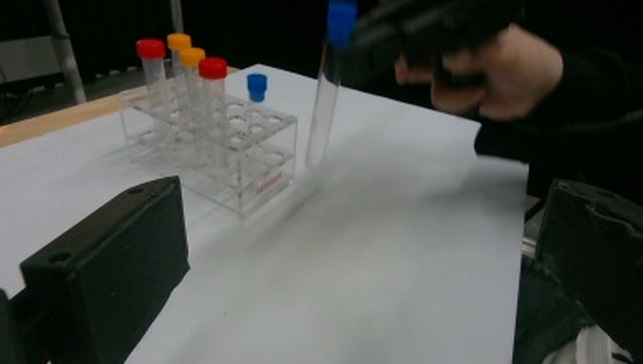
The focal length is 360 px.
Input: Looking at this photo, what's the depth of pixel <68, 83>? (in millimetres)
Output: 1587 millimetres
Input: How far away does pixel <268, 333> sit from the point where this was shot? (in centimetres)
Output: 22.9 centimetres
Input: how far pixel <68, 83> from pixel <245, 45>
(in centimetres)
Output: 83.3 centimetres
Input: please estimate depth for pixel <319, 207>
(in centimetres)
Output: 34.3 centimetres
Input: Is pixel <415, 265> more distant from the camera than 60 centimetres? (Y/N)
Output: N
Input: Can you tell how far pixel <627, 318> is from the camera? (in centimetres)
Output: 6.5 centimetres
